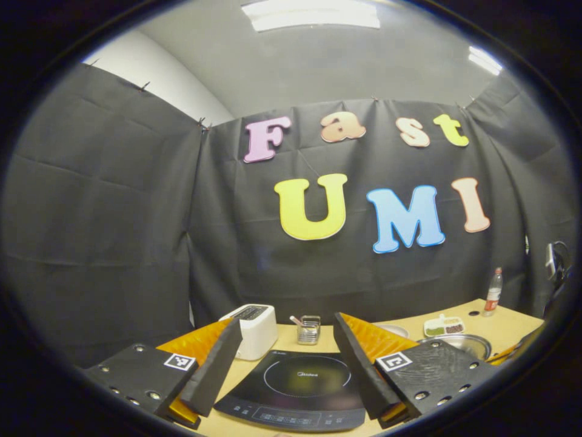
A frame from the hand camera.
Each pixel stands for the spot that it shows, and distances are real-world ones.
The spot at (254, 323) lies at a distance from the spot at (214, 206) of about 0.764 m.
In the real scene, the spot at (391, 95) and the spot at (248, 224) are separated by 2.510 m, point to point.
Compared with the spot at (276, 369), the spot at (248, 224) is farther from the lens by 0.607 m.
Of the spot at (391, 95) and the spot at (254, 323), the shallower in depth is the spot at (254, 323).
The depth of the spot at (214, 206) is 1.038 m.
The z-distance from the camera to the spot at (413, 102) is 0.908 m.
